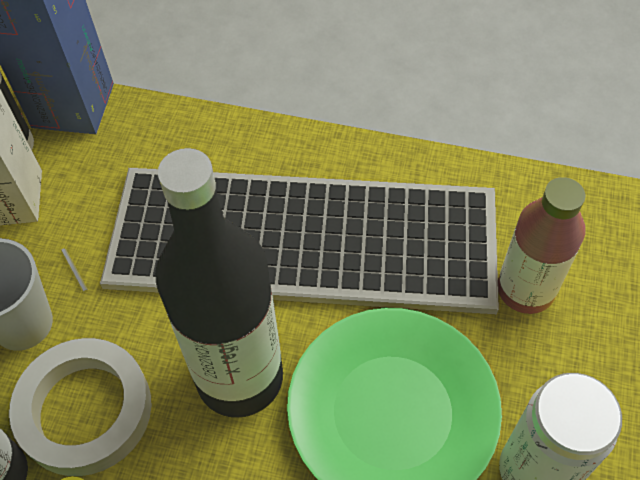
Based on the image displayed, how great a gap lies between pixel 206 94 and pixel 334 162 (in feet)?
3.39

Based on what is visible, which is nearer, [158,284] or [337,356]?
[158,284]

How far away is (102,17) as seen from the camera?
193.8cm

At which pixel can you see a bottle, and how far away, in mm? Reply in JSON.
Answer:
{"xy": [543, 247], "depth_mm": 658}

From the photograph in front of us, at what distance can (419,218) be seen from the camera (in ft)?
2.57

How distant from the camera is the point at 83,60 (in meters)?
0.81

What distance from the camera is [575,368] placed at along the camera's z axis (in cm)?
72.1

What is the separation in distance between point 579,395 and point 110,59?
1540mm

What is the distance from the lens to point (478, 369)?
703mm

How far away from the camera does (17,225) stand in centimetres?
80.8

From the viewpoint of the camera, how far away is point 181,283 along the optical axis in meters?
0.53

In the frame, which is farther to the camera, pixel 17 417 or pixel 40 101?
pixel 40 101

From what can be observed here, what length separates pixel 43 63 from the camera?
77.8cm

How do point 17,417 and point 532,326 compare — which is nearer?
point 17,417

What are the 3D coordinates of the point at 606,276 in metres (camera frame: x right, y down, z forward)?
(0.262, 0.033, 0.767)

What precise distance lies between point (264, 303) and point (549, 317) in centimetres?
29.9

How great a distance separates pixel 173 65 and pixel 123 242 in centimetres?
115.7

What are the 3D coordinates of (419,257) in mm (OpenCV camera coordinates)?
(91, 16, 765)
